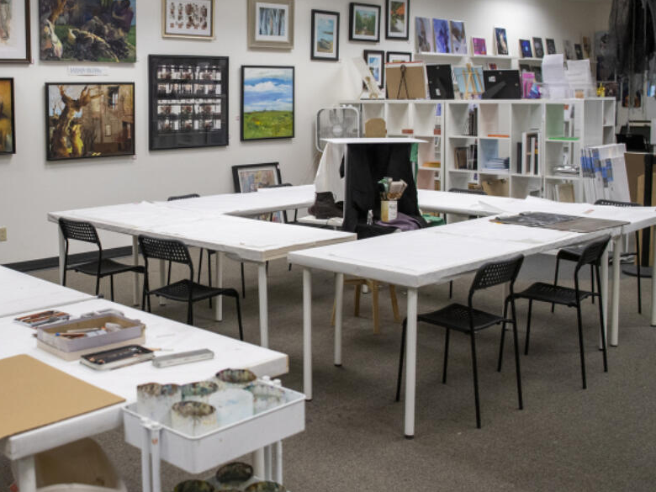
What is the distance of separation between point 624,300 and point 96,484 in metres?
4.84

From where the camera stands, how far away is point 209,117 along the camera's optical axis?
8003mm

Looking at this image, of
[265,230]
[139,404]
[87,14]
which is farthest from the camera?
[87,14]

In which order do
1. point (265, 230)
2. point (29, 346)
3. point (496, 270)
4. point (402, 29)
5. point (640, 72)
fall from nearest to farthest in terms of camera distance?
point (29, 346), point (496, 270), point (265, 230), point (640, 72), point (402, 29)

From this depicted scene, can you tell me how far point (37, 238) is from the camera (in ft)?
22.6

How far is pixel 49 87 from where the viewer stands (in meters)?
6.68

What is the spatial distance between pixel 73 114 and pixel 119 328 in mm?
4879

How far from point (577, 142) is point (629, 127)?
3.73 metres

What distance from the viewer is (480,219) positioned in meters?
5.04

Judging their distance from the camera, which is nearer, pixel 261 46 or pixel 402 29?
pixel 261 46

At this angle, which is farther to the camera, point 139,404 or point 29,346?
point 29,346

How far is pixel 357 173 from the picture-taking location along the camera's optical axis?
4874mm

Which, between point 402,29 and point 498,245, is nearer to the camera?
point 498,245

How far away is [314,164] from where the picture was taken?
30.3ft

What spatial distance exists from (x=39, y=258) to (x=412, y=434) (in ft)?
14.6

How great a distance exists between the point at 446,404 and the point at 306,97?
5538 millimetres

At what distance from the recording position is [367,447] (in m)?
3.59

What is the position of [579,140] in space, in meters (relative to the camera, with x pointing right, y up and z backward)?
(2.28, 0.97, -7.34)

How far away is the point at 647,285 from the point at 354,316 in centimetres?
249

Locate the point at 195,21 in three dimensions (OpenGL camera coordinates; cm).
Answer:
(-131, 223, -767)

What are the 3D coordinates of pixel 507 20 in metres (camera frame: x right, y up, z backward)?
(2.64, 3.33, -11.72)

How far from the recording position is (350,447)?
11.8 ft

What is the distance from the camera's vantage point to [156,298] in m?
6.06
